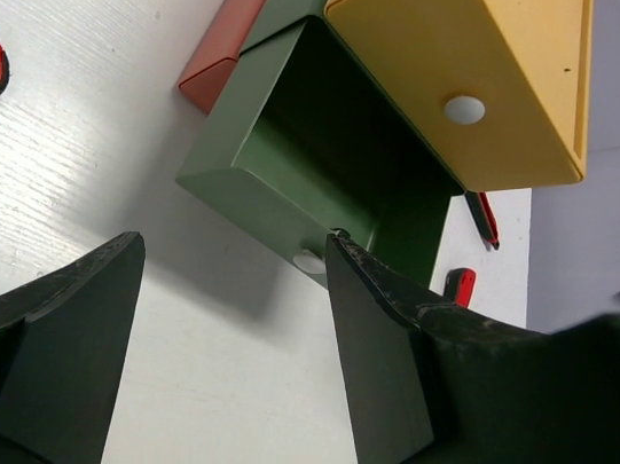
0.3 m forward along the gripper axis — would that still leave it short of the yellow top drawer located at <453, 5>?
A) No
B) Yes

A

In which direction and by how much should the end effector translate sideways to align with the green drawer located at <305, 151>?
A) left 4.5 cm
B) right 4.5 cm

B

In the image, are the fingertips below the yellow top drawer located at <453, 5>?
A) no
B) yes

B

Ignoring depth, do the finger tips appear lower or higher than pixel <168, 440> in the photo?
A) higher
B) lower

A

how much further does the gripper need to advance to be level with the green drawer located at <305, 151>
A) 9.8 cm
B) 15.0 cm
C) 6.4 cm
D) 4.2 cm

B

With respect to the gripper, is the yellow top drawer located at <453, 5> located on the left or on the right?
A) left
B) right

B

